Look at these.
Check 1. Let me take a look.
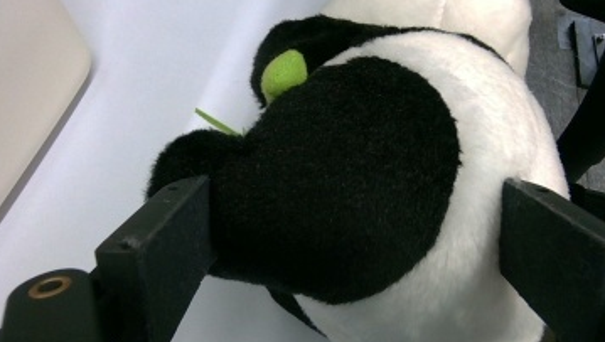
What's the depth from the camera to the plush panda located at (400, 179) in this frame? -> about 10.1 centimetres
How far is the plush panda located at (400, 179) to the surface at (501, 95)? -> about 4.2 centimetres
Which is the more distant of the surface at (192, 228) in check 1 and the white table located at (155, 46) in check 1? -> the white table located at (155, 46) in check 1
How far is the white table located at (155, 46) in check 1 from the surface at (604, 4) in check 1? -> about 36.4 centimetres
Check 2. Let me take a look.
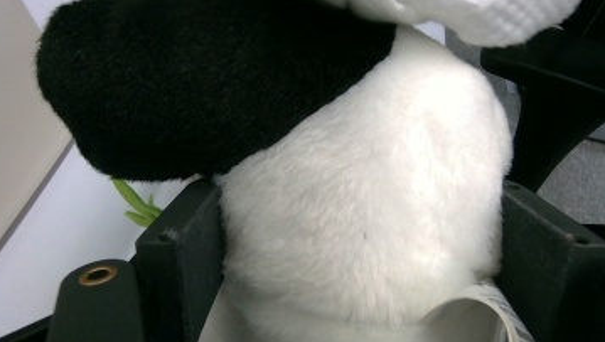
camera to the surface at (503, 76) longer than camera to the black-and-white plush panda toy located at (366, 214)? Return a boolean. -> true
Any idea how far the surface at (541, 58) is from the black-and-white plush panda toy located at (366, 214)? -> about 37.8 centimetres
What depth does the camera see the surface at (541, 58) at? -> about 35.6 centimetres
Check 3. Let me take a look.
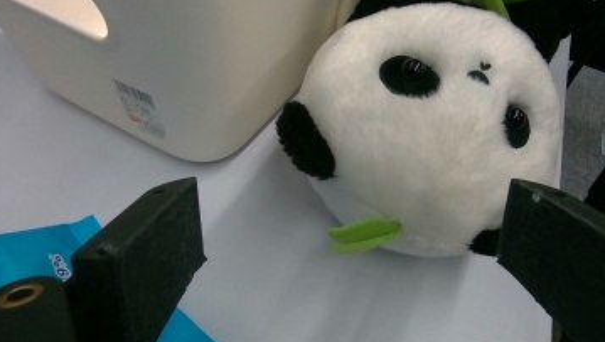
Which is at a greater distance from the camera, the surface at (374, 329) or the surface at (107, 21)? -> the surface at (374, 329)
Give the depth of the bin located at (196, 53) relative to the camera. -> about 15.7 centimetres
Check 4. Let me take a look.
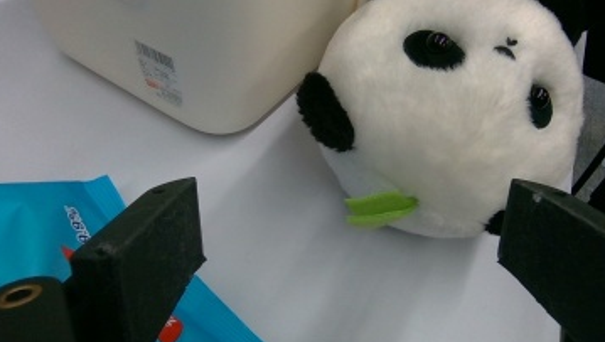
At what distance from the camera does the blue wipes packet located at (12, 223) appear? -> about 12.4 centimetres
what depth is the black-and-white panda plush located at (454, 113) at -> about 14.2 centimetres
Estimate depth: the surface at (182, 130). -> about 23.9 centimetres
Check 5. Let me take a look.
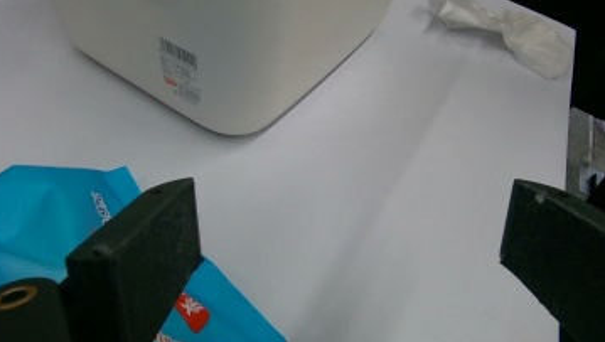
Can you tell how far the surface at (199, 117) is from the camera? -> about 22.4 centimetres
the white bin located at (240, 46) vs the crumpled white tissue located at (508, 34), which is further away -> the crumpled white tissue
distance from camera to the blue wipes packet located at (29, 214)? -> about 12.0 centimetres
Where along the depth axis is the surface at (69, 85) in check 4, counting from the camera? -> about 24.9 centimetres
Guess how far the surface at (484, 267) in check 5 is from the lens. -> about 21.6 centimetres
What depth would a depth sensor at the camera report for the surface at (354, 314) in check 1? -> about 10.9 centimetres
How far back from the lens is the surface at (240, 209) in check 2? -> about 8.6 centimetres
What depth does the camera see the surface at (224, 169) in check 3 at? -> about 24.0 centimetres
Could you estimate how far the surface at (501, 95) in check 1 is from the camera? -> about 10.7 centimetres
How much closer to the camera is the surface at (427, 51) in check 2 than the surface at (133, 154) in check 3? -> 15.5 centimetres
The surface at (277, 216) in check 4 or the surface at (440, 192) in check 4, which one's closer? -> the surface at (440, 192) in check 4
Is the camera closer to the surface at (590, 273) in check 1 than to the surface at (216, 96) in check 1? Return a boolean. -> true
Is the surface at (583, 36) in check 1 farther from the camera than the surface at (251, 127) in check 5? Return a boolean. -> true
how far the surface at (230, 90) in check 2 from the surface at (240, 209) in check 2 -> about 2.7 centimetres
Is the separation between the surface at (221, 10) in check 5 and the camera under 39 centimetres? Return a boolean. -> true
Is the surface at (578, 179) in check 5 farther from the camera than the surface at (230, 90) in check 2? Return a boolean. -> true
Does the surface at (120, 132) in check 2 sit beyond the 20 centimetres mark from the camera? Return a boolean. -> false
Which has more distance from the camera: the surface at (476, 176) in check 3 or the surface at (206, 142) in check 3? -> the surface at (206, 142) in check 3
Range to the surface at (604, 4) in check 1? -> about 28.6 centimetres
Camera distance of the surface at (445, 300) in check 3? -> about 20.0 centimetres
